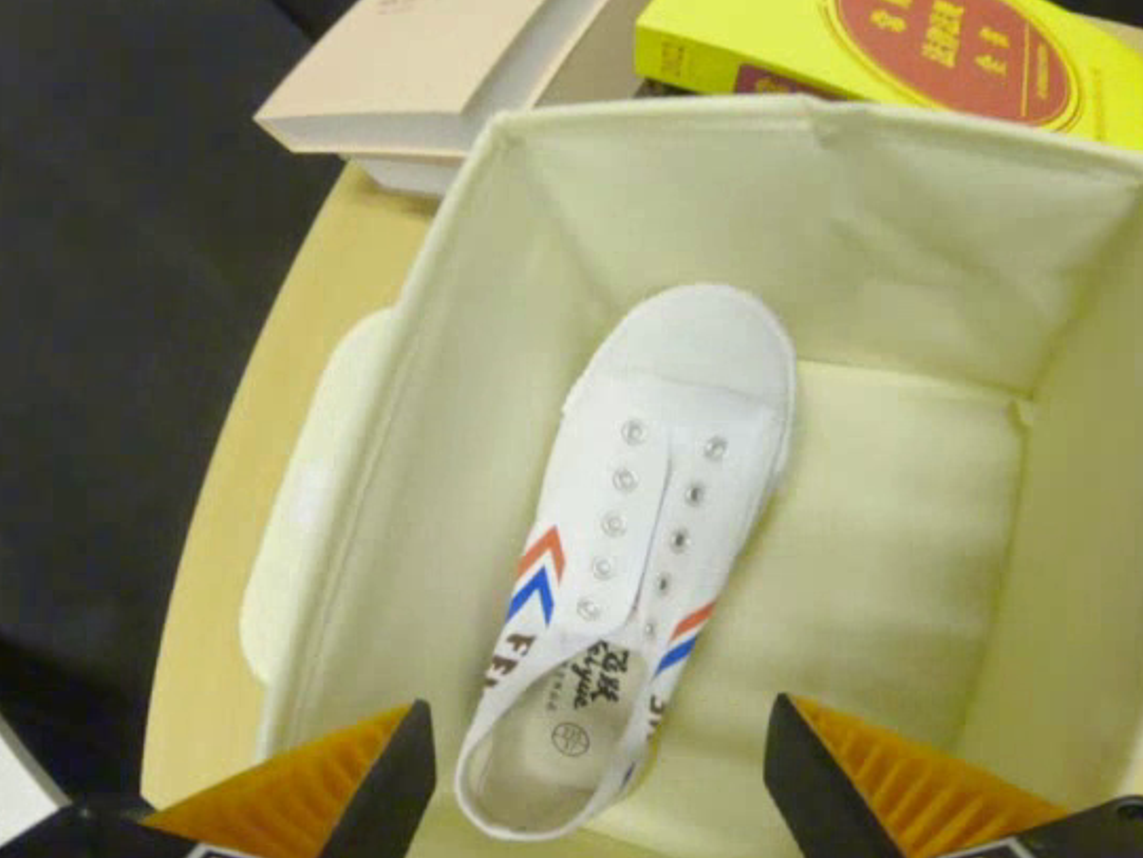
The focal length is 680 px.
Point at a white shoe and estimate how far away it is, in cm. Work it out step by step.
Pixel: (672, 427)
Opposite edges: (528, 536), (719, 593)
Apparent size = sqrt((719 - 528)**2 + (593 - 536)**2) = 199 px
Actual size ~ 7.1 cm
Depth = focal length * actual size / apparent size = 680 * 7.1 / 199 = 24.3 cm
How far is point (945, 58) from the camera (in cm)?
25.5
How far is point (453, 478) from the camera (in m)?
0.211
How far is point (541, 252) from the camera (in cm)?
23.1
